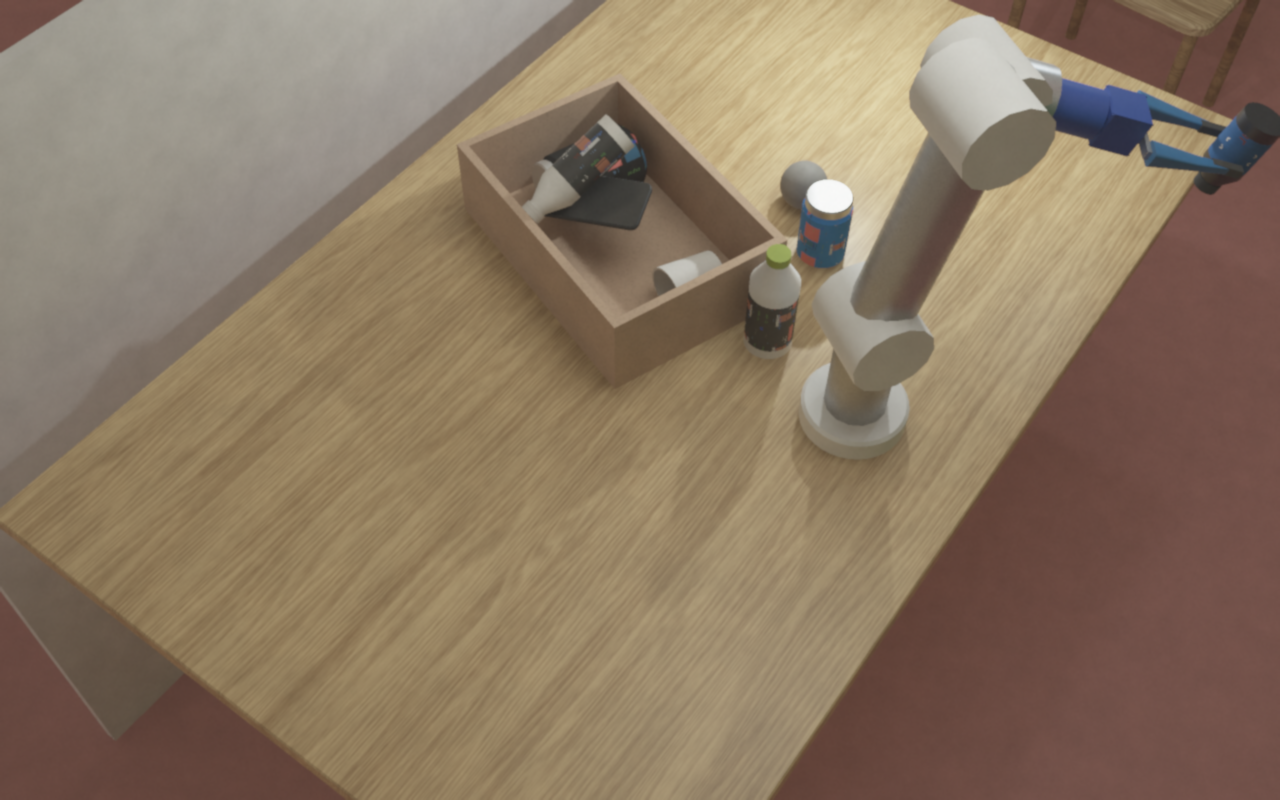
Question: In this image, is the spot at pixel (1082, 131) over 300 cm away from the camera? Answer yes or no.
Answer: No

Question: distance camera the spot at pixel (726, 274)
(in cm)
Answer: 169

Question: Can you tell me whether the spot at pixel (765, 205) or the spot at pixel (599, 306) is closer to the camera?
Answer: spot at pixel (599, 306)

